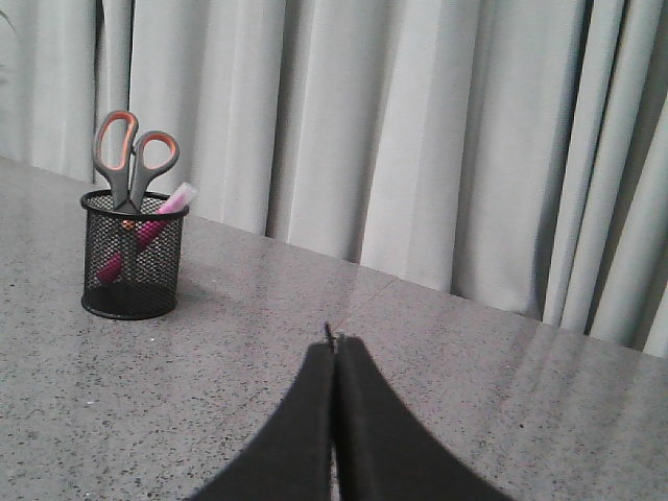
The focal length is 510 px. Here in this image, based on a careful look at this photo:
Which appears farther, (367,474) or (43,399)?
(43,399)

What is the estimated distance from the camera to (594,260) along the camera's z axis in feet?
2.029

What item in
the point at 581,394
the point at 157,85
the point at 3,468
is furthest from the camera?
the point at 157,85

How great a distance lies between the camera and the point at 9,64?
3.011ft

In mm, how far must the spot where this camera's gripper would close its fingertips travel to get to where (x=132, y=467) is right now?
224

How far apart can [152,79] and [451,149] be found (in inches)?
18.67

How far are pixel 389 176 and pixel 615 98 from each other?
0.276 metres

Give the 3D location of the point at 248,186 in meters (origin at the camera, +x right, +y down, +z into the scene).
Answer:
(-0.134, -0.080, 0.768)

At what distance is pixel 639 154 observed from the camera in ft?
1.943

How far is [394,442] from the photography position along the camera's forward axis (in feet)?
0.240

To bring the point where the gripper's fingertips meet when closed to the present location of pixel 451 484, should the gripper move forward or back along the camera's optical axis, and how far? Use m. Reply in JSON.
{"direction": "back", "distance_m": 0.055}

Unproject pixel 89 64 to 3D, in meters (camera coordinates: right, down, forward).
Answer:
(-0.410, -0.289, 0.850)

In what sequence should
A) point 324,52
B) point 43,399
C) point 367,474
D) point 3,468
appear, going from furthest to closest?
point 324,52 > point 43,399 > point 3,468 > point 367,474

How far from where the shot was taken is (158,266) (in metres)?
0.460

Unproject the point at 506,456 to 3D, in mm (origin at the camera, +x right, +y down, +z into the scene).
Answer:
(116, 149, 354)

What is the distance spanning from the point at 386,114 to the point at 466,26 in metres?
0.141

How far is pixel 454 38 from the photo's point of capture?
619 mm

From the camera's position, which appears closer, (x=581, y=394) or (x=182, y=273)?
(x=581, y=394)

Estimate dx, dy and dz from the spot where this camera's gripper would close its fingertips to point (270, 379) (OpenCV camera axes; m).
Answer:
(-0.052, 0.075, 0.276)

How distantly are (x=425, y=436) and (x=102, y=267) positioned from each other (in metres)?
0.432

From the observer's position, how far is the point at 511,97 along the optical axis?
64.7 cm

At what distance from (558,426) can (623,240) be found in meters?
0.292

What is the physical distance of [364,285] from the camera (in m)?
0.636

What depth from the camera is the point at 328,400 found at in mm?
86

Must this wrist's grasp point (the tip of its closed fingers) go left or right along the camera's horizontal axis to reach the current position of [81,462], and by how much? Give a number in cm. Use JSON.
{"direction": "left", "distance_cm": 14.0}

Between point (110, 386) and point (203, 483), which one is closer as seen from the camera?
point (203, 483)

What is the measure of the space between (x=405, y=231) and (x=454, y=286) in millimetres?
107
